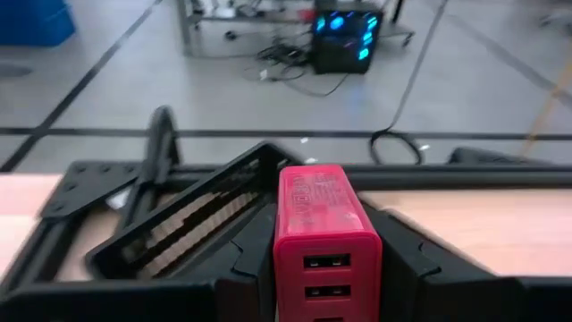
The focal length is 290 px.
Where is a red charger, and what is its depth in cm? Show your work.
Position in the image: (326, 241)
Edge pixels: (274, 243), (381, 243)
Span in pixels = 381 − 274 = 107 px
Physical span ≈ 2.7 cm
Depth = focal length × physical span ÷ span in pixels = 290 × 2.7 ÷ 107 = 7.3 cm
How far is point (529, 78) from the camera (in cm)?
250.0
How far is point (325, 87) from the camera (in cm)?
212.3
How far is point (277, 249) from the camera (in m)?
0.074
